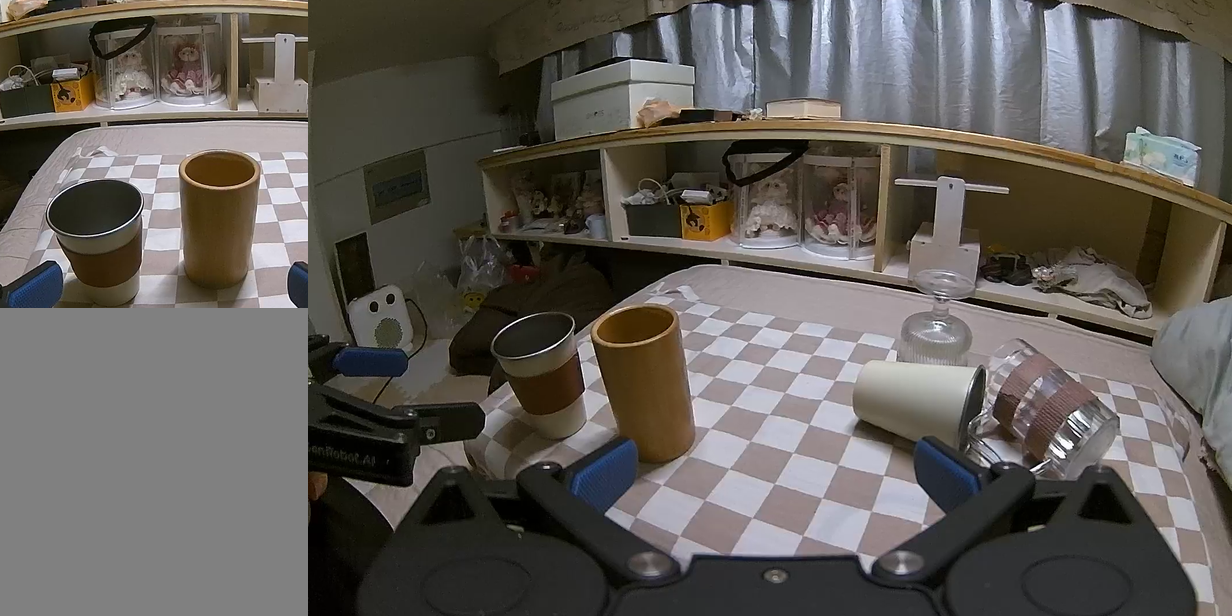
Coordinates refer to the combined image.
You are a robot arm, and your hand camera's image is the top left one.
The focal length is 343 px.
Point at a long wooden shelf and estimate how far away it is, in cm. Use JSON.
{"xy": [222, 8], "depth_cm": 72.1}
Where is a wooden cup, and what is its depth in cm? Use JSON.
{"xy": [218, 217], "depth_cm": 28.4}
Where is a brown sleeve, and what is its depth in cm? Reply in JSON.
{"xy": [108, 265], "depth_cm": 27.8}
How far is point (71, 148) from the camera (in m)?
0.777
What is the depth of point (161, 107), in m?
0.897
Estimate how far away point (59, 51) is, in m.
1.047
